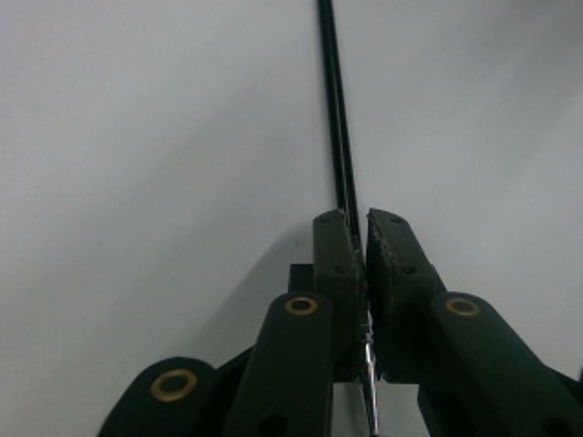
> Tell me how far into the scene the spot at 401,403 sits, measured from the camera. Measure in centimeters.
~9.0 centimetres
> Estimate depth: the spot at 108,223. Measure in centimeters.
~11.8 centimetres
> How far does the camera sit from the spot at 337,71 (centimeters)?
~13.3 centimetres
